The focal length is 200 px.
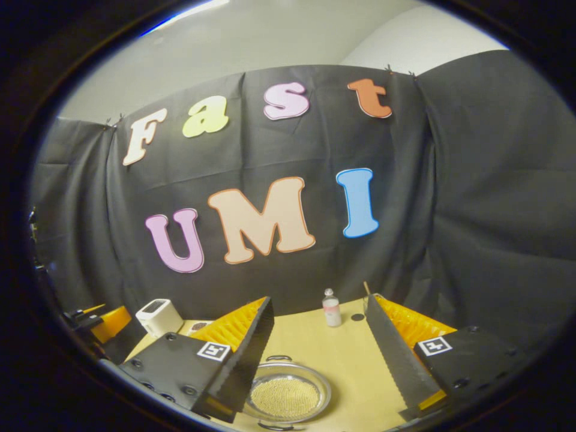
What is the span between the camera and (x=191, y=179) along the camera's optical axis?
682mm

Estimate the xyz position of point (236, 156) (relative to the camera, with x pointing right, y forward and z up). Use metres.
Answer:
(-0.199, 0.681, 0.253)

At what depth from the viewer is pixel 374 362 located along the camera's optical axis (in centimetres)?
36.1

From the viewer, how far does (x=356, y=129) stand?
68.4cm

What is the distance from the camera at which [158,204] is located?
26.86 inches

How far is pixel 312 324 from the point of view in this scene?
2.153 ft

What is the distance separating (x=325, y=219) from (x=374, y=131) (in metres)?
0.482

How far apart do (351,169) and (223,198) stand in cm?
50.3

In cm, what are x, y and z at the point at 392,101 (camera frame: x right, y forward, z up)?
(47.2, 67.5, 64.1)

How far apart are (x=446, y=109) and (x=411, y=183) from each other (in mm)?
484

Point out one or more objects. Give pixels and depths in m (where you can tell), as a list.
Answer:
- pot (287, 396)
- toaster (159, 317)
- bottle (331, 308): 0.597 m

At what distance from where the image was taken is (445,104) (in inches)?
20.41

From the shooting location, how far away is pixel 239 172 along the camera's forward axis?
0.687 meters

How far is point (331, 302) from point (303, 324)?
0.637 ft

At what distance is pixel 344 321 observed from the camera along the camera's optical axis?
0.629m
